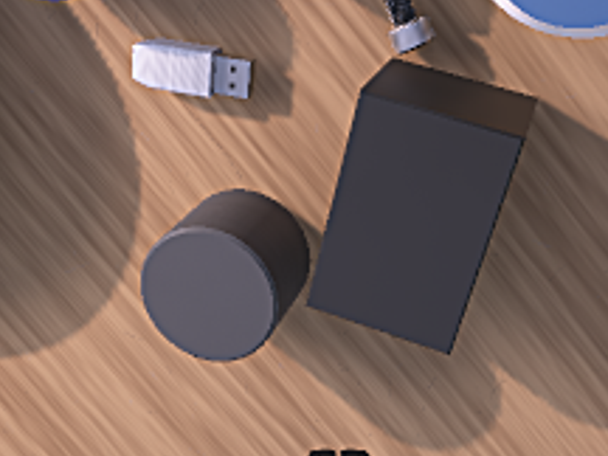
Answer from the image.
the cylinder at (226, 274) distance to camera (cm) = 29.8
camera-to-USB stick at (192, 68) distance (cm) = 30.8
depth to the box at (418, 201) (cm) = 26.6
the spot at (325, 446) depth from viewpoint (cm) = 35.8
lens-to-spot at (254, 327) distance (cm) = 30.2
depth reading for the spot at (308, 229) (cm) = 32.8
